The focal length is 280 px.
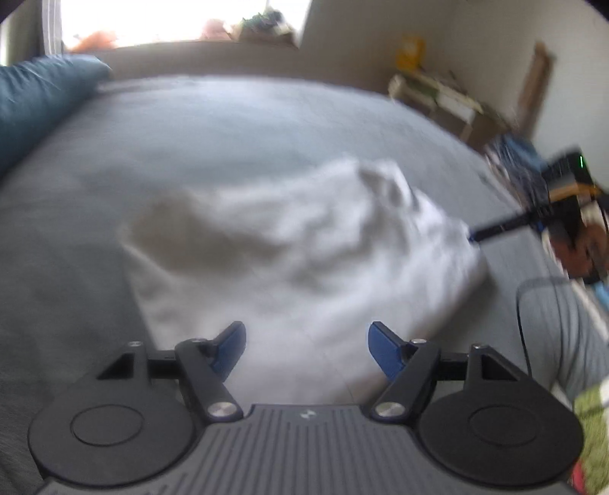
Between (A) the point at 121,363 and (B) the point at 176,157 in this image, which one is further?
(B) the point at 176,157

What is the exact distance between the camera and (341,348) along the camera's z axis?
0.22 metres

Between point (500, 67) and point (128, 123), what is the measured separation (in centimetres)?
221.3

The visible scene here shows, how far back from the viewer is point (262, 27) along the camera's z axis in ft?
4.52

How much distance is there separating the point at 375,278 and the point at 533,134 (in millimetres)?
1937

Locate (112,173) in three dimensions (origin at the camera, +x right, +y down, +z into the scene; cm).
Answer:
(-29.5, -13.3, 34.3)

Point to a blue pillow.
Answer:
[34, 110]

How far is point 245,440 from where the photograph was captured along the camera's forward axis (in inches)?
1.96

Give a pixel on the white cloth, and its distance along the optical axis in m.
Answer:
(305, 259), 0.288 m

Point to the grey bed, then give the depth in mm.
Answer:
(228, 126), 524 mm

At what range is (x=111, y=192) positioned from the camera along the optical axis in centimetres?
31.2

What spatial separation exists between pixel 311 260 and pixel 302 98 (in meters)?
0.73

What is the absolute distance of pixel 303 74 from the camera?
5.085ft

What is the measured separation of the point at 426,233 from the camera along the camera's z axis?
36.3 cm

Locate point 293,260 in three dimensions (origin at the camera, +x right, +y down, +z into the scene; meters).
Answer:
(-0.014, 0.000, 0.284)

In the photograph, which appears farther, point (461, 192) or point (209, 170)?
point (461, 192)

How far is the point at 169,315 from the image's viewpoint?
218 millimetres

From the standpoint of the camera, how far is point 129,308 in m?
0.21

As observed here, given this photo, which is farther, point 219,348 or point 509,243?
point 509,243

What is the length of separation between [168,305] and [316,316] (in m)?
0.13
